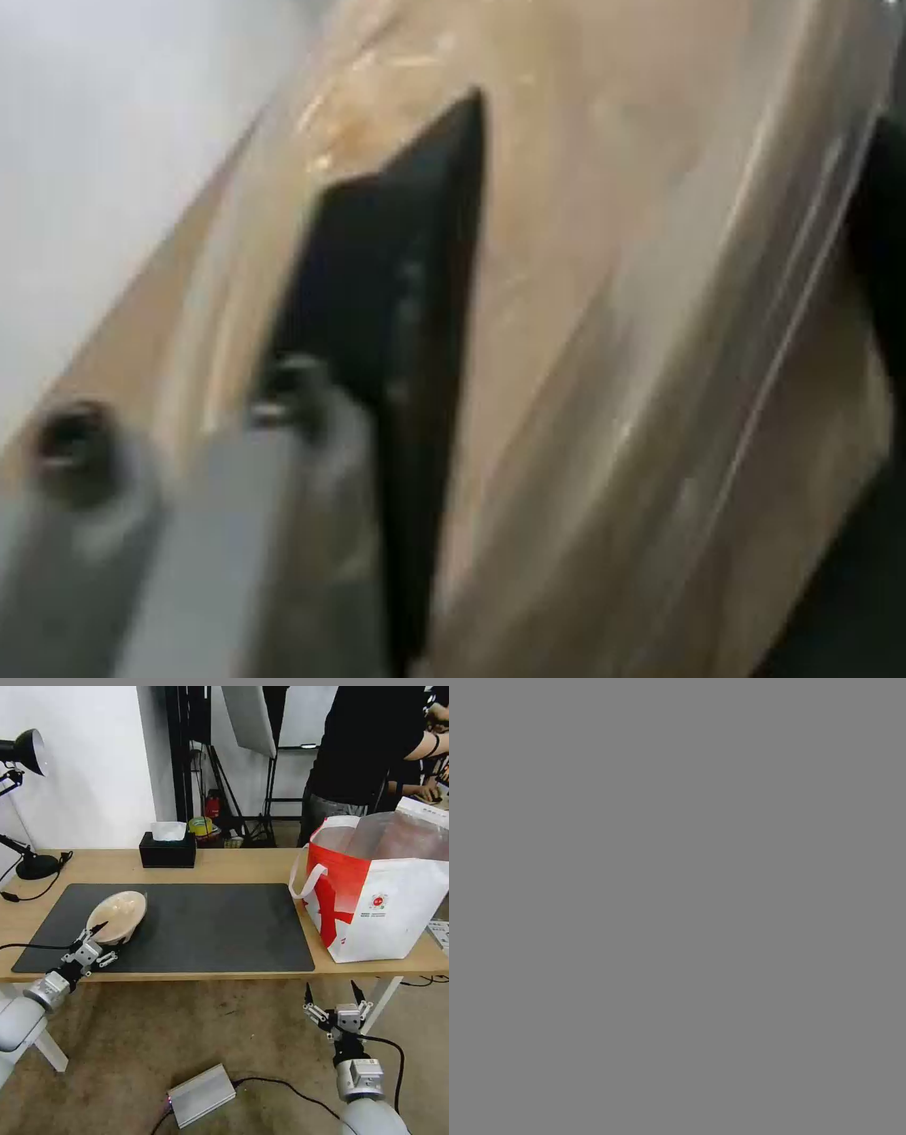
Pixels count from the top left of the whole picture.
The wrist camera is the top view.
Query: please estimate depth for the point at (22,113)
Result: About 613 millimetres from the camera.
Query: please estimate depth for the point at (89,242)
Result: About 637 millimetres from the camera.
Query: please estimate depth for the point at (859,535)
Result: About 148 millimetres from the camera.
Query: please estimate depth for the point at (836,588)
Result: About 146 millimetres from the camera.
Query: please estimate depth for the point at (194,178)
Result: About 640 millimetres from the camera.
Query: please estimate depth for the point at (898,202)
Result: About 111 millimetres from the camera.
